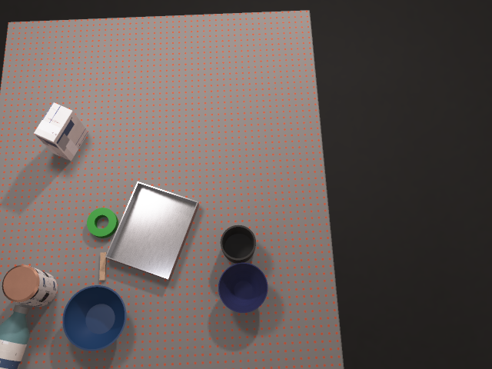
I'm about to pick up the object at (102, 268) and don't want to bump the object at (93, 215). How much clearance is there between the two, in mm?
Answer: 34
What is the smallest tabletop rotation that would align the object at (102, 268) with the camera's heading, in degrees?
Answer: 1
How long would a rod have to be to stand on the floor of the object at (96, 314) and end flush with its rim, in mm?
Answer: 44
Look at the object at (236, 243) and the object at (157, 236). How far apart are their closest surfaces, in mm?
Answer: 81
